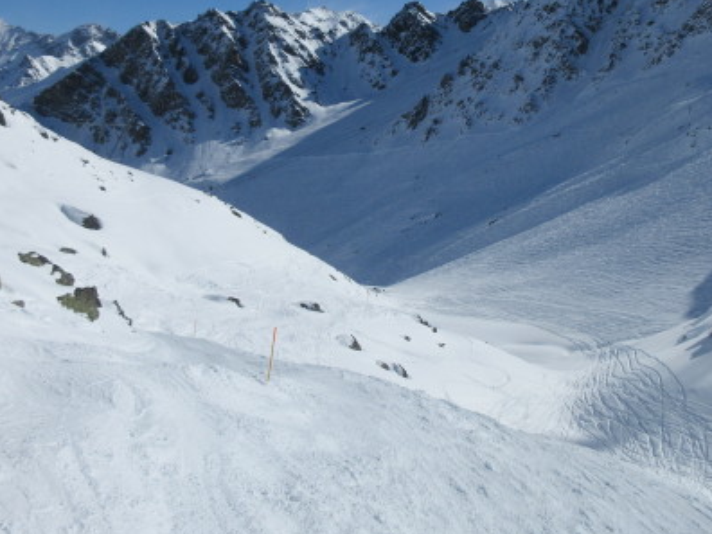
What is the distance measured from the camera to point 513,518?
6941 millimetres

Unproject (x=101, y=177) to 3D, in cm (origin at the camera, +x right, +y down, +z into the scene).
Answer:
(-1102, -406, 2499)

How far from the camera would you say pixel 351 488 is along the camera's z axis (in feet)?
22.7

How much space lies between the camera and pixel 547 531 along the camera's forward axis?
6787 mm

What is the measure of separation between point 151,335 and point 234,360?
201 cm

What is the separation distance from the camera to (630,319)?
21.4m

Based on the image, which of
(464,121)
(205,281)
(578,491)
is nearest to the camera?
(578,491)

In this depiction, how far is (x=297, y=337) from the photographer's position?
1516cm

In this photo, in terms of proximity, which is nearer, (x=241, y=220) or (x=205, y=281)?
(x=205, y=281)

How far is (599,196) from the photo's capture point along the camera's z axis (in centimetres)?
3341

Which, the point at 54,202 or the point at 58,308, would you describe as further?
the point at 54,202

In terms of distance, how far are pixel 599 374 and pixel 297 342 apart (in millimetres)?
9388

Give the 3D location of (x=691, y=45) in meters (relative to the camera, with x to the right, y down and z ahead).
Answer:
(33.26, -21.93, 50.74)

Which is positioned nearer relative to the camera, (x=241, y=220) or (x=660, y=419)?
(x=660, y=419)

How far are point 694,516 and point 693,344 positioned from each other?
9.62 metres

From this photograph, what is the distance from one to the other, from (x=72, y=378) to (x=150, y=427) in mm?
1647

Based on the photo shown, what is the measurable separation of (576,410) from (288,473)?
10133 millimetres

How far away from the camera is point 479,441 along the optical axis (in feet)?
29.5

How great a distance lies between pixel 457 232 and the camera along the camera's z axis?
1604 inches

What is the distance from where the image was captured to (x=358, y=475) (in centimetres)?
724

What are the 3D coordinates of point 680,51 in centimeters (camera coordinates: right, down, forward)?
(3251, -2161, 5137)

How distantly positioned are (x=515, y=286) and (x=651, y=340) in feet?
30.7

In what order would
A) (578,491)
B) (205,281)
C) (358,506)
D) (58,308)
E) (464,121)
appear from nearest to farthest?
(358,506), (578,491), (58,308), (205,281), (464,121)
